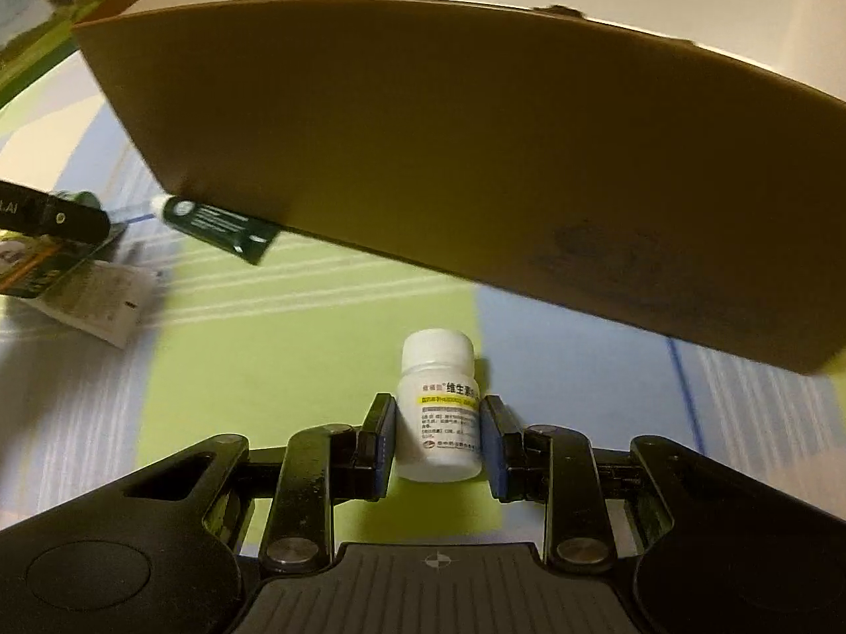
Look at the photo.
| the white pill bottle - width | 22 mm |
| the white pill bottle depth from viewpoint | 122 mm |
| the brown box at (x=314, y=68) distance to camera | 132 mm |
